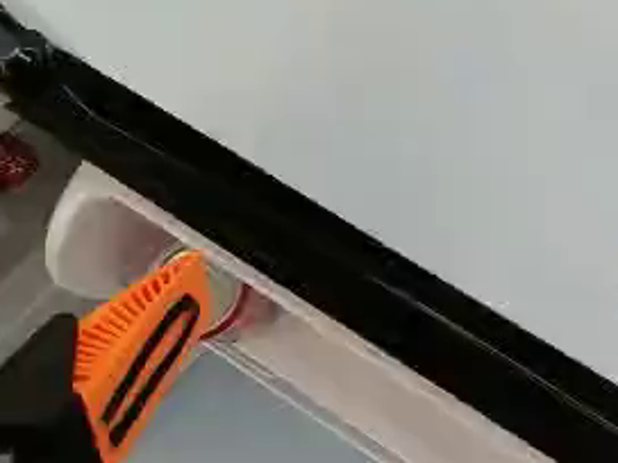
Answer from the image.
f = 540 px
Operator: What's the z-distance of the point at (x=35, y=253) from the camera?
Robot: 69.8 centimetres
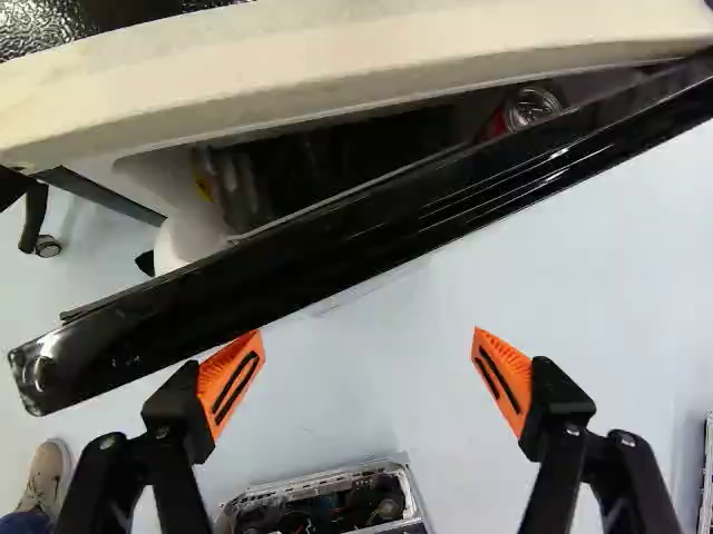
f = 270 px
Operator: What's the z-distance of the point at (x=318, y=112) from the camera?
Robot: 14.8 centimetres
